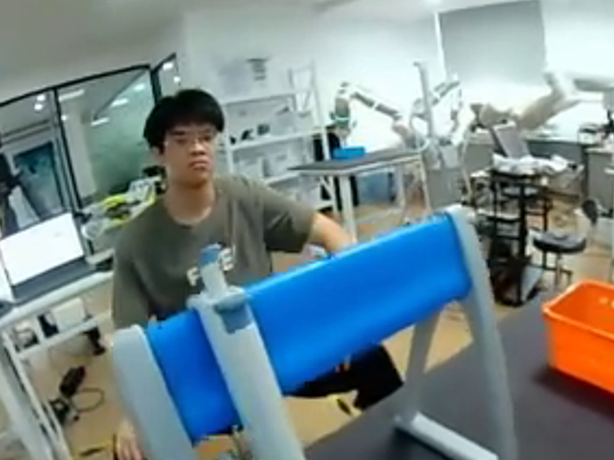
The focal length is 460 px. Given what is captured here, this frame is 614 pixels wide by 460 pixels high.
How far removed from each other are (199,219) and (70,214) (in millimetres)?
1080

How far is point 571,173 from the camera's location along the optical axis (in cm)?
215.3

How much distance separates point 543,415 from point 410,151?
10.132 ft

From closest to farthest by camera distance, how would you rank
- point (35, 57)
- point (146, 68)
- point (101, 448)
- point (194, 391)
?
point (194, 391) → point (101, 448) → point (35, 57) → point (146, 68)

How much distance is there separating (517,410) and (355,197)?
5193 mm

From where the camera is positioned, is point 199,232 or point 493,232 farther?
point 493,232

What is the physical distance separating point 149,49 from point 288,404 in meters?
5.13

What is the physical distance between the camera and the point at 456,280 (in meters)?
0.37

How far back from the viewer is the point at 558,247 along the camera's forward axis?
2227mm

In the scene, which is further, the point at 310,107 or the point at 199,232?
the point at 310,107

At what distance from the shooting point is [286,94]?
4896 mm

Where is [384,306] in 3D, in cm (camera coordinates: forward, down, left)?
(32.2, 5.3, -5.5)

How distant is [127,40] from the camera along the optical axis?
496.6 cm

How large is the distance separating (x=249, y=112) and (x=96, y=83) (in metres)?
2.19

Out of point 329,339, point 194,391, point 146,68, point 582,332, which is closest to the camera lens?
point 194,391

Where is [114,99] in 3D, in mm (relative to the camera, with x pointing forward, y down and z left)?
(5436, -1794, 2415)

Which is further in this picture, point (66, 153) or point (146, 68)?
point (146, 68)

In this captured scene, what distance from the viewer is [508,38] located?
5245mm

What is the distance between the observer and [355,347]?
0.30m

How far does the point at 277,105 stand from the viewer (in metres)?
4.95

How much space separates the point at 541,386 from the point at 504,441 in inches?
7.54

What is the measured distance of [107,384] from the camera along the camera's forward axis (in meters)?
2.30

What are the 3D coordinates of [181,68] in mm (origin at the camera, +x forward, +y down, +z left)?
(4671, -1795, 1319)
